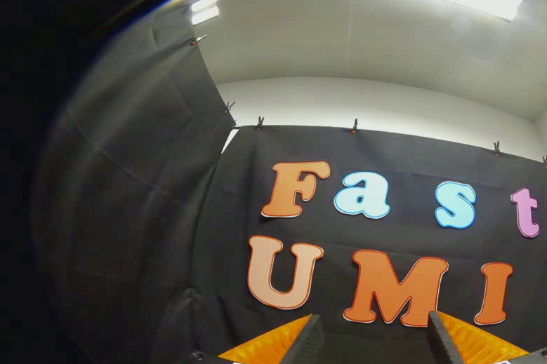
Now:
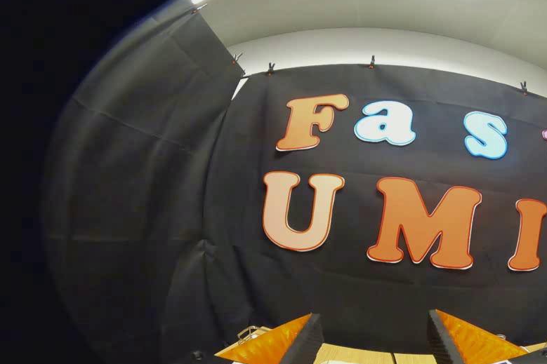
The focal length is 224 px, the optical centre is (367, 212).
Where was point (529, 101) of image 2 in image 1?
[501, 163]
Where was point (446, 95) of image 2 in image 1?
[421, 165]
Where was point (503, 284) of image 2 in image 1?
hidden
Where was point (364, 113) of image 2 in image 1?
[344, 184]
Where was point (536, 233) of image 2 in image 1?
[502, 292]
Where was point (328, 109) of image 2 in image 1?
[311, 176]
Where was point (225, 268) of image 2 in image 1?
[210, 317]
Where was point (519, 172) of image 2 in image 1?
[486, 238]
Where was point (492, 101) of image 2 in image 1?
[464, 168]
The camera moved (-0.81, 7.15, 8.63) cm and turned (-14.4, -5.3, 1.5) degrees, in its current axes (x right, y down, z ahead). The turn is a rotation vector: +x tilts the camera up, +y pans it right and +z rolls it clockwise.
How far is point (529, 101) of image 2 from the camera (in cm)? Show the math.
In image 1: (501, 163)
Lens distortion: too large to triangulate
Depth ≈ 71.5 cm
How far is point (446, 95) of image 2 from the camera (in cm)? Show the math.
In image 1: (421, 165)
Lens distortion: too large to triangulate
Depth ≈ 78.1 cm
